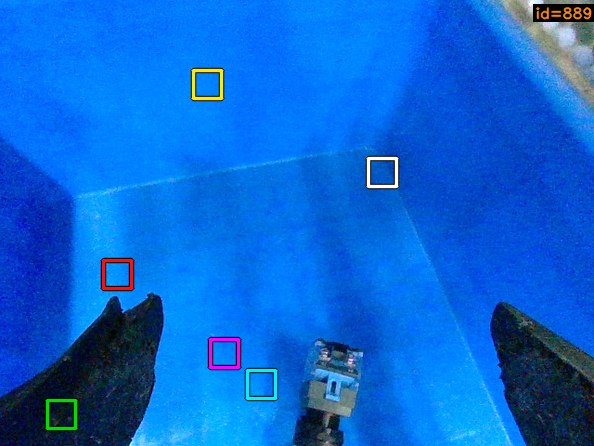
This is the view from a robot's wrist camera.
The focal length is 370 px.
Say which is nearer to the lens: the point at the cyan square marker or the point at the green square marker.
The point at the green square marker
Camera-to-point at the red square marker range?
11.5 in
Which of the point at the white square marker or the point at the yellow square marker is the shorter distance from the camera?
The point at the yellow square marker
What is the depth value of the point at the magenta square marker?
10.3 in
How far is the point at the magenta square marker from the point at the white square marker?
8.2 in
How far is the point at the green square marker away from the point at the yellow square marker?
9.4 in
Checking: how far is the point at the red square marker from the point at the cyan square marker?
5.6 in
